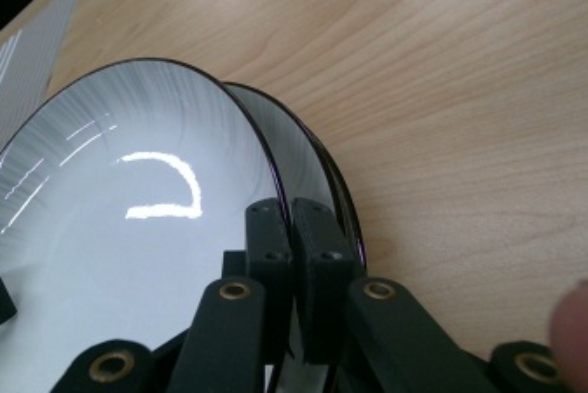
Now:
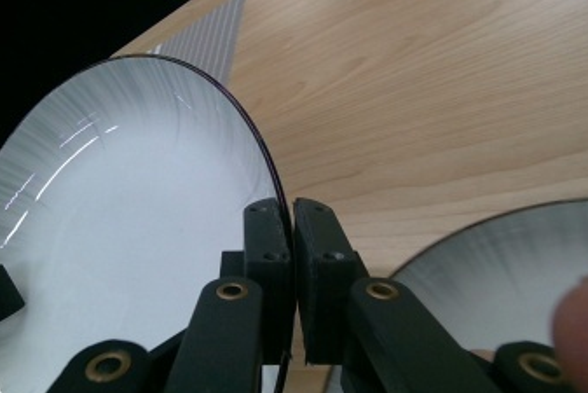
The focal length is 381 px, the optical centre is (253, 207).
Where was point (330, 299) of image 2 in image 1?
on the gripper
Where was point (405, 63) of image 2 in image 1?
[159, 24]
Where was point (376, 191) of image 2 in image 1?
hidden
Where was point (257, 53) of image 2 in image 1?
[80, 28]
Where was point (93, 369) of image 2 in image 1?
on the gripper
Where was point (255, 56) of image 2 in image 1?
[78, 31]
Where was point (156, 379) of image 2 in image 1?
on the gripper
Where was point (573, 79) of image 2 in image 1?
[236, 23]
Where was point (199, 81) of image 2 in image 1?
moved
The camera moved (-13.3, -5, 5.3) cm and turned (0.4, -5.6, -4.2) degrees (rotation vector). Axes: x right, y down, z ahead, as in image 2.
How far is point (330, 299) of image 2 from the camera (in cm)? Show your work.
In image 1: it moves with the camera, so can't triangulate
Depth ~ 7.5 cm
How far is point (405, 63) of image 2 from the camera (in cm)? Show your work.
In image 1: (159, 24)
Lens distortion: small
Corrected for the turn = (159, 24) rotated by (-0.4, 5.6, 4.2) degrees = (211, 25)
Shift in x = 211 - 405 = -194 px
Pixels from centre = 211 - 253 = -42 px
Depth = (focal length * move right - pixels from centre * move ahead) / shift = (381 * (-13.3) - (-42) * 5.3) / (-194) = (-5067.3 - (-222.6)) / (-194) = -4844.7 / (-194) = 25.0 cm
